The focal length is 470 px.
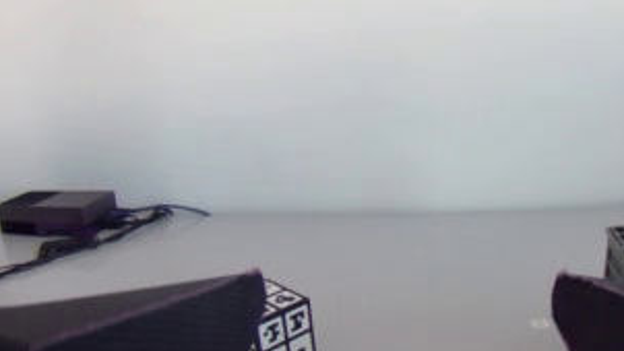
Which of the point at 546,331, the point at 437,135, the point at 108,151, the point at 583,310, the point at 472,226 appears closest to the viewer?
the point at 583,310

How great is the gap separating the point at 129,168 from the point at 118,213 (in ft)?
0.36

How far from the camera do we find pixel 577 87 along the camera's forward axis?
0.71 metres

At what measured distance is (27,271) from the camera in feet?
2.01

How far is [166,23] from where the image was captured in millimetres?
819

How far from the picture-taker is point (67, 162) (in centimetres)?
92.3

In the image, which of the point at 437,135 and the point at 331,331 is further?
the point at 437,135

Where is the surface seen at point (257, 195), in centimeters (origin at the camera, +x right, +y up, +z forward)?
(-10.1, -3.6, 85.6)

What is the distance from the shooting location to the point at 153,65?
2.756ft

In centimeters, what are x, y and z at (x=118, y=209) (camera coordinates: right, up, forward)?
(-37.3, -6.4, 84.4)

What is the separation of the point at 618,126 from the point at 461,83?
306mm

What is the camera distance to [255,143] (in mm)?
835

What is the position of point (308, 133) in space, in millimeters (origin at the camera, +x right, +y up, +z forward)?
(-6, 73, 813)

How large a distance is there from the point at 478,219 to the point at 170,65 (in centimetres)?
61.6

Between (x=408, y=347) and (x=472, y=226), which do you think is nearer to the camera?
(x=408, y=347)

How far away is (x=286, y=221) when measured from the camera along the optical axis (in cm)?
79.2

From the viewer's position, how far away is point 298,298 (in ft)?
1.29

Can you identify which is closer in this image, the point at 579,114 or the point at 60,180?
the point at 579,114

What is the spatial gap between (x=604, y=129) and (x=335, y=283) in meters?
0.56

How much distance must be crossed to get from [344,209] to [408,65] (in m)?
0.28

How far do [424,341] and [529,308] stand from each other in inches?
5.03

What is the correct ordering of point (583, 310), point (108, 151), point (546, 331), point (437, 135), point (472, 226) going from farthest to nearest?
point (108, 151) > point (437, 135) > point (472, 226) > point (546, 331) > point (583, 310)

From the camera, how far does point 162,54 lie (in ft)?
2.73
